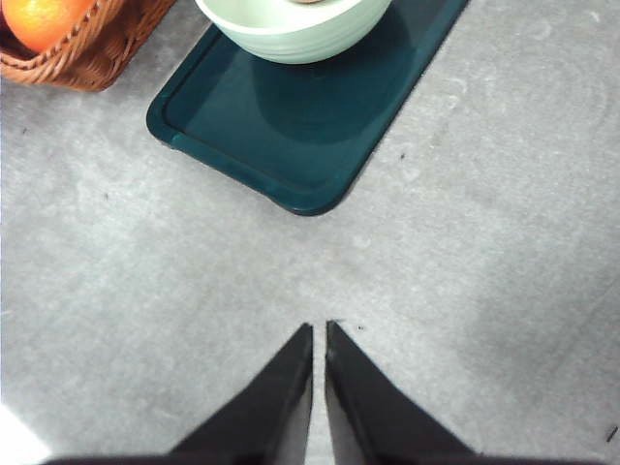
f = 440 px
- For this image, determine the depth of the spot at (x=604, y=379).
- roughly 20.3 cm
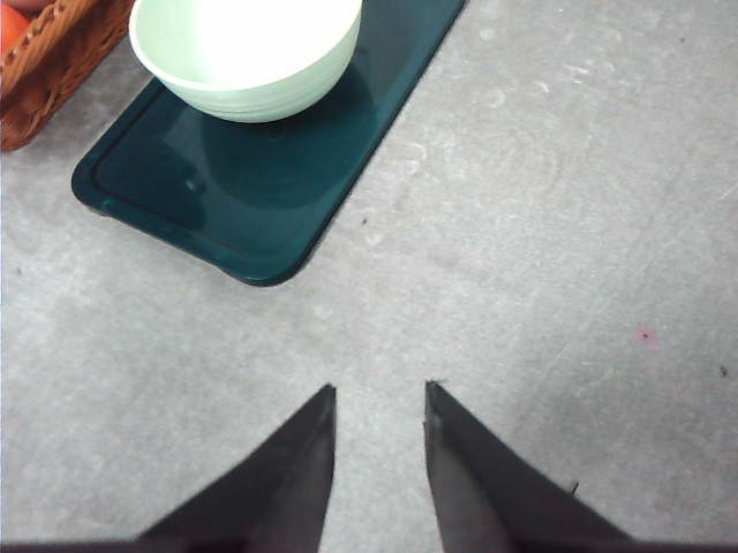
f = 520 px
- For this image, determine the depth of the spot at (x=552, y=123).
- roughly 31.8 cm
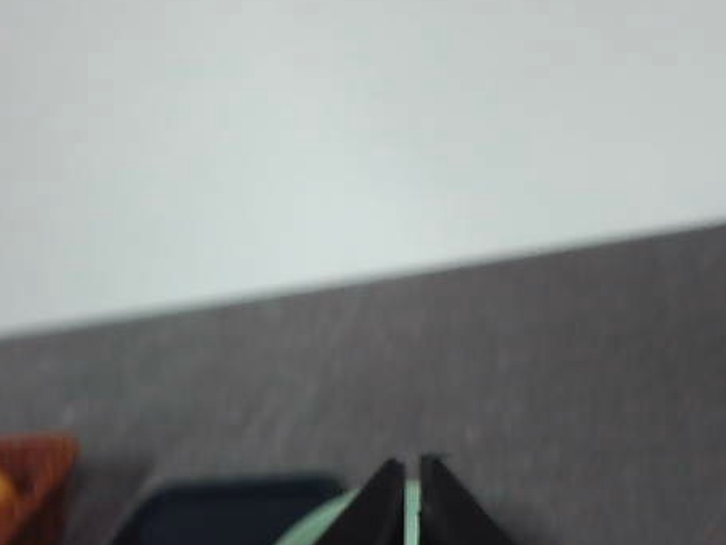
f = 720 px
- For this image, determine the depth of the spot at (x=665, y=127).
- roughly 65.8 cm
